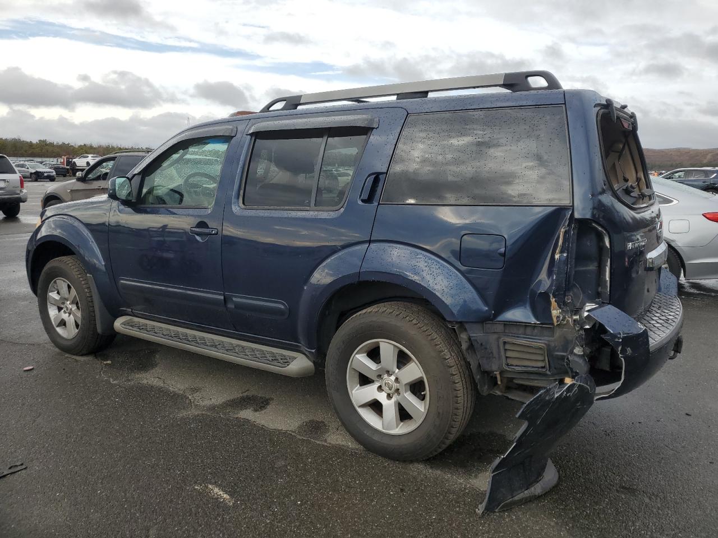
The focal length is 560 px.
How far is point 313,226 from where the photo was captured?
10.4ft

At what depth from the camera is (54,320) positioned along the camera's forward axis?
461cm

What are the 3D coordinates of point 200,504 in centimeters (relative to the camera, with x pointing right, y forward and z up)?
(-74, 261, -110)

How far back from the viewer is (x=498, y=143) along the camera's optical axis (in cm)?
273

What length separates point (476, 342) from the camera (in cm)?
268

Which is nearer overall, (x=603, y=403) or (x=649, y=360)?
(x=649, y=360)

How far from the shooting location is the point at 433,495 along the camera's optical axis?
268 cm

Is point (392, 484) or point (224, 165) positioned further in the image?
point (224, 165)

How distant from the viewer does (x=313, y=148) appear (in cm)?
335

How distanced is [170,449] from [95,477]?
0.40 metres

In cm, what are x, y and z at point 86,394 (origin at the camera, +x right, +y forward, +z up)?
(-187, 383, -86)

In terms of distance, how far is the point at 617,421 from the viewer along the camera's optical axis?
3482 mm

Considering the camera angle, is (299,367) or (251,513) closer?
(251,513)

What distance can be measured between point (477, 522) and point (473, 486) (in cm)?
29

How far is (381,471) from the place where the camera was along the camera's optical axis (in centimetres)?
291

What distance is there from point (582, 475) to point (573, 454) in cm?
21

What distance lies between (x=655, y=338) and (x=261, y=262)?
2175 millimetres

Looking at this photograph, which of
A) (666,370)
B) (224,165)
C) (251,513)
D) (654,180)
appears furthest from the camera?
(654,180)

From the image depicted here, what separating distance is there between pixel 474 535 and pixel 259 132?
2.60 metres

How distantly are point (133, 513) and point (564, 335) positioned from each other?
2116mm

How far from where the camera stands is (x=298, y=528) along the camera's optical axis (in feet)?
8.04

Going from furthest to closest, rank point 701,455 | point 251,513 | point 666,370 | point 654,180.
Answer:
1. point 654,180
2. point 666,370
3. point 701,455
4. point 251,513

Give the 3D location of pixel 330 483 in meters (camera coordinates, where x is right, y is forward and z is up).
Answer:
(-0.14, 2.79, -1.07)
